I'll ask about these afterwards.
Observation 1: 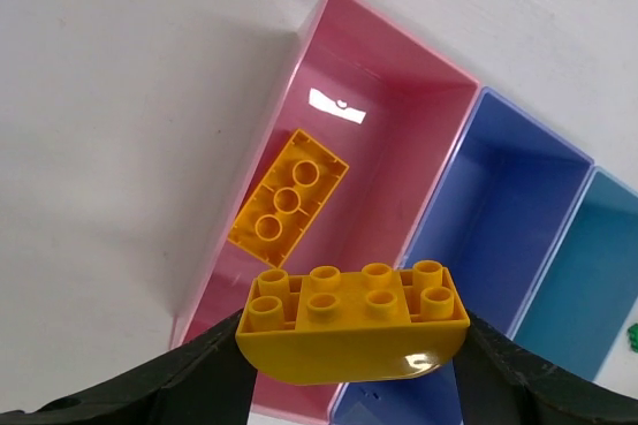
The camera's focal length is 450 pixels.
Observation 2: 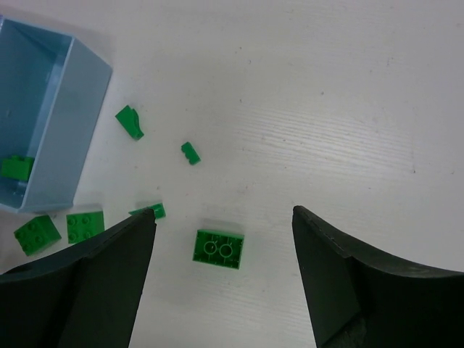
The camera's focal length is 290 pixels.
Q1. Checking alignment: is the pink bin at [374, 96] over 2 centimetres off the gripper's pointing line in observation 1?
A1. Nope.

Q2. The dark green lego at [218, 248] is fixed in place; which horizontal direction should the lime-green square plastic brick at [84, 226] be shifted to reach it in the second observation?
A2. Right.

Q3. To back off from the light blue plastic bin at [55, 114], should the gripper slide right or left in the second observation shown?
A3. Right.

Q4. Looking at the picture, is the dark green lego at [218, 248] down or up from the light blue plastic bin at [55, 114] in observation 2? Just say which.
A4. Down.

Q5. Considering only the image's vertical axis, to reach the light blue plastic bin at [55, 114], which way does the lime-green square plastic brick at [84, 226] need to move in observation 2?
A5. Up.

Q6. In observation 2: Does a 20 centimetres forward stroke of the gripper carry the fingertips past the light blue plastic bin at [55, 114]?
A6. Yep.

